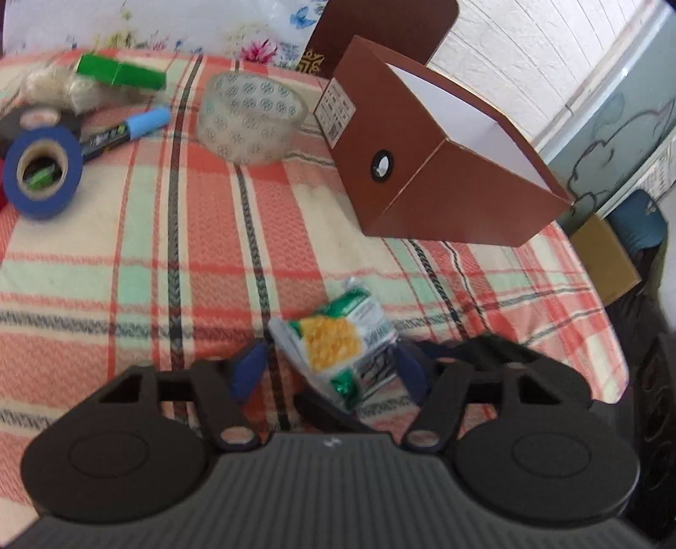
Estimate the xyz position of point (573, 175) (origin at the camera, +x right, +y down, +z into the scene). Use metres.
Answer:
(0.890, -0.353, 0.848)

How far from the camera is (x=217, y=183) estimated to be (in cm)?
20.4

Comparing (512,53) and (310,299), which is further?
(512,53)

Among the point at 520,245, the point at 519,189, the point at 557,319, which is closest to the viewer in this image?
the point at 519,189

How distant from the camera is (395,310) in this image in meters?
0.21

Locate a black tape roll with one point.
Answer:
(38, 120)

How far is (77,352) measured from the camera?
0.11m

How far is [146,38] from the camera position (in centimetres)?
28.0

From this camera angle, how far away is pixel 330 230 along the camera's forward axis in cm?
22.8

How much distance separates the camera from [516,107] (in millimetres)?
583

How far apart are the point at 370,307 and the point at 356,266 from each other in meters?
0.07

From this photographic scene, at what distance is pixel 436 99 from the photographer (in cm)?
34.7

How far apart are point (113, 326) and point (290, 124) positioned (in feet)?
0.61

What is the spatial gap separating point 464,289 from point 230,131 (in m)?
0.24

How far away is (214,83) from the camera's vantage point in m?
0.21

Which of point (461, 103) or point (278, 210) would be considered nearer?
point (278, 210)

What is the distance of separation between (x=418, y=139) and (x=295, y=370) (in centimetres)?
16.2

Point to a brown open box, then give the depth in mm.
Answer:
[440,169], 196 mm

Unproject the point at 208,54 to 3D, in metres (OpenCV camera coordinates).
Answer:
(-0.168, -0.304, 0.339)
